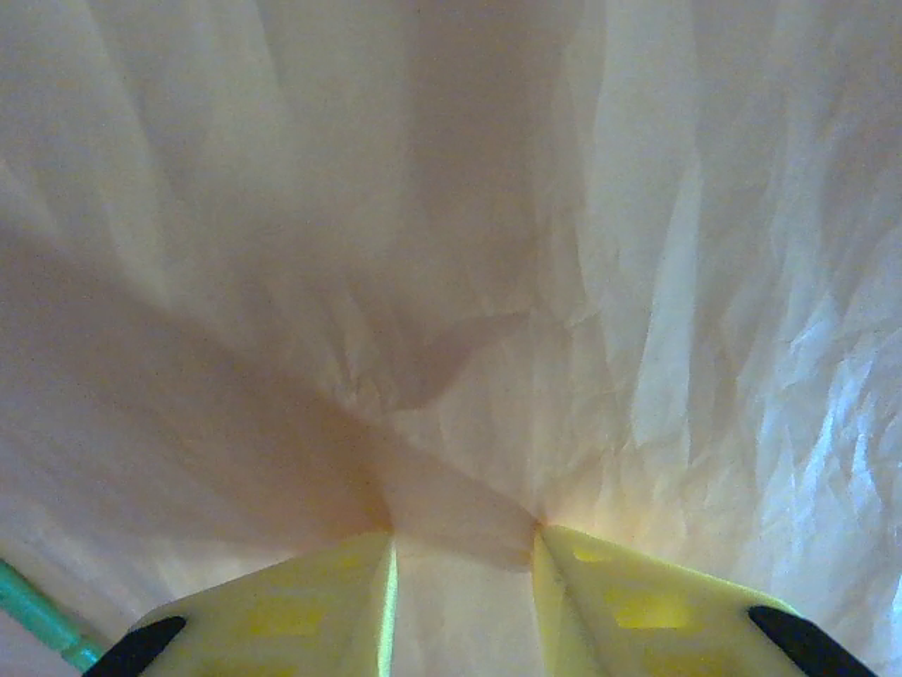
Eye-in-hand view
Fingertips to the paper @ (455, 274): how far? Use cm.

4.9 cm

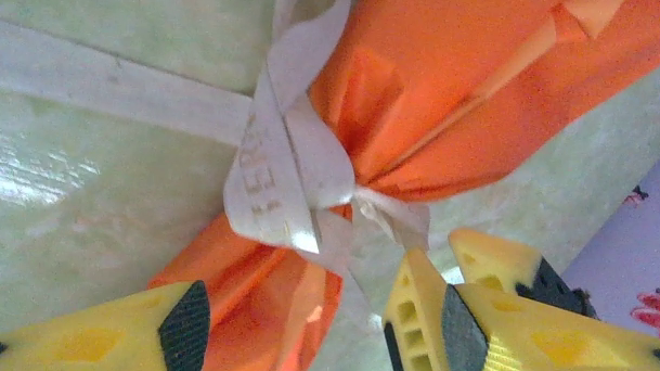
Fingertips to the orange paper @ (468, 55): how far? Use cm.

11.4 cm

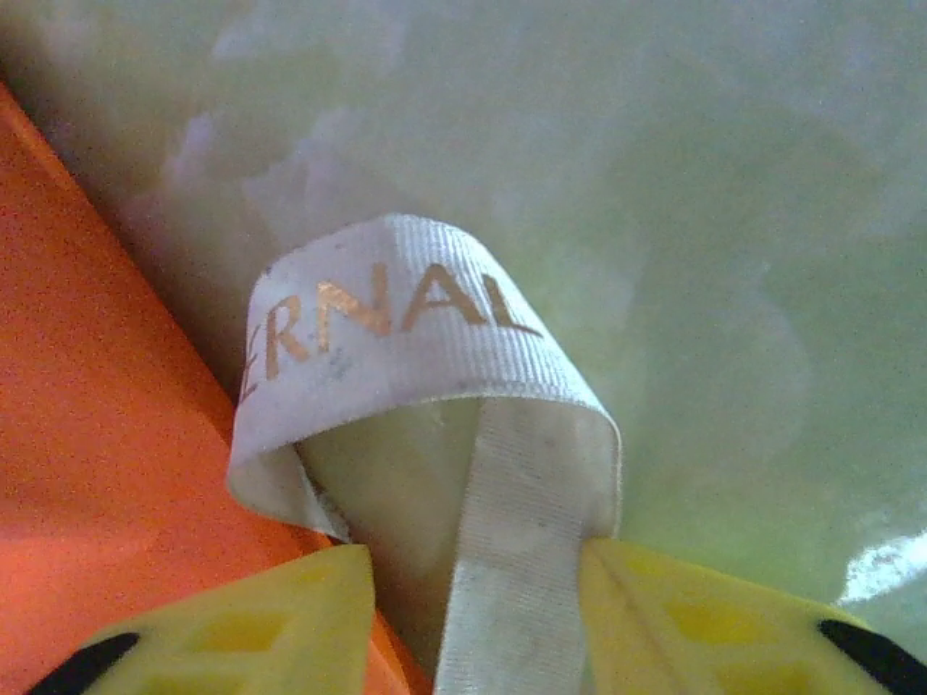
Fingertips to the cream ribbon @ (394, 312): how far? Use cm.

4.7 cm

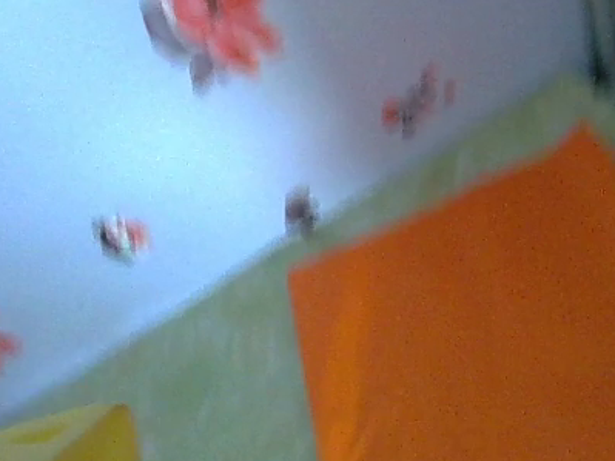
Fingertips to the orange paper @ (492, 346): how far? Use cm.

32.4 cm

